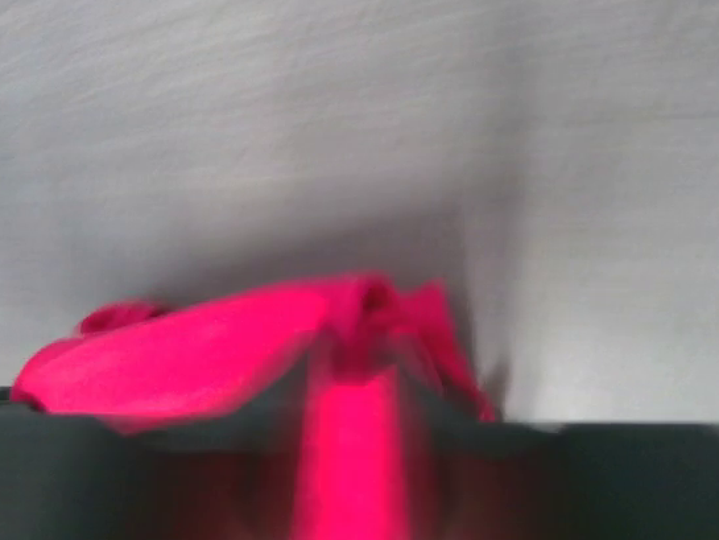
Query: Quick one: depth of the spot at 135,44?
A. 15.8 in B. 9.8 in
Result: B
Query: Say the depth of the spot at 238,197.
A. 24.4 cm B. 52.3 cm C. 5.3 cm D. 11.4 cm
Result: A
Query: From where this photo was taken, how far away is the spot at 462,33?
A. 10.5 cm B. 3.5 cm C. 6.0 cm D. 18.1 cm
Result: D
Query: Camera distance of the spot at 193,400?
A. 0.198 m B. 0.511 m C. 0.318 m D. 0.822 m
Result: A
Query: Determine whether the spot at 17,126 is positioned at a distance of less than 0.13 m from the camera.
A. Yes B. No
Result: B
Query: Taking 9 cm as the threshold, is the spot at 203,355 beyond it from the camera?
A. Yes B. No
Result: A
